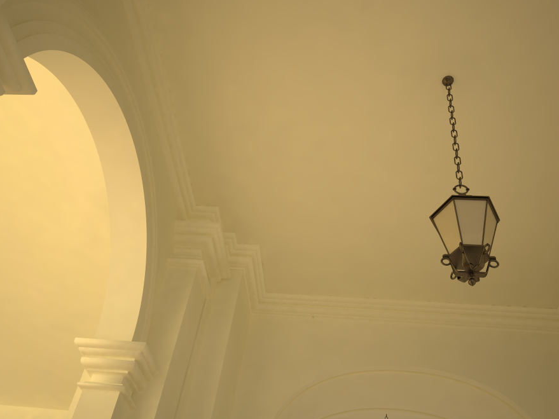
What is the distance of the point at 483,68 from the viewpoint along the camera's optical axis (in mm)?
5431

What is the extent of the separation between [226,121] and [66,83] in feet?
6.12

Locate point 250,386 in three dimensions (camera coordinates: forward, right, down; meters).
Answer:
(7.12, -0.39, 2.34)

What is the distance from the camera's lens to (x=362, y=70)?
5.59 meters

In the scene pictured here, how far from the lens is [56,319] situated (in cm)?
940

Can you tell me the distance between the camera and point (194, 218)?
7.03 metres

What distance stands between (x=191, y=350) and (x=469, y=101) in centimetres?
392

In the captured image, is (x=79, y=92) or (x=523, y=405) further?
(x=523, y=405)

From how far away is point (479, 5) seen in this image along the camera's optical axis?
16.6ft

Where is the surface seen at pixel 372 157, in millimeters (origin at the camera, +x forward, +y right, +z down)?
(6245, 1020, -549)

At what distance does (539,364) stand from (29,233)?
23.7 ft

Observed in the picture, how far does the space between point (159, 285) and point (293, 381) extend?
232 centimetres

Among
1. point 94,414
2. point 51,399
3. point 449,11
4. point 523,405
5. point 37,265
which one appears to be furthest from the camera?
point 51,399

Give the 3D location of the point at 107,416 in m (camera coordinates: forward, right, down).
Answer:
(4.65, -1.51, 1.80)

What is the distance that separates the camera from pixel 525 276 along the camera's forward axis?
718cm

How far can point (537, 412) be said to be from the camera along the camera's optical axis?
661 centimetres

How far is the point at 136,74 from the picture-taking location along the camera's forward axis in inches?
216

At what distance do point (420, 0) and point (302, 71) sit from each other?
1221 millimetres

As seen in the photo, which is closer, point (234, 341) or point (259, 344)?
point (234, 341)

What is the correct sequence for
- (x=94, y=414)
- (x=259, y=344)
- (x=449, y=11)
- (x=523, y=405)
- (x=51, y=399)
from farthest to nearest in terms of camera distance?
1. (x=51, y=399)
2. (x=259, y=344)
3. (x=523, y=405)
4. (x=449, y=11)
5. (x=94, y=414)

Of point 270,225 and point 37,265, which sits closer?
point 270,225

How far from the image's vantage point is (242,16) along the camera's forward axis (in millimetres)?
5395

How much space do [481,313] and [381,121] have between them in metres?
3.37
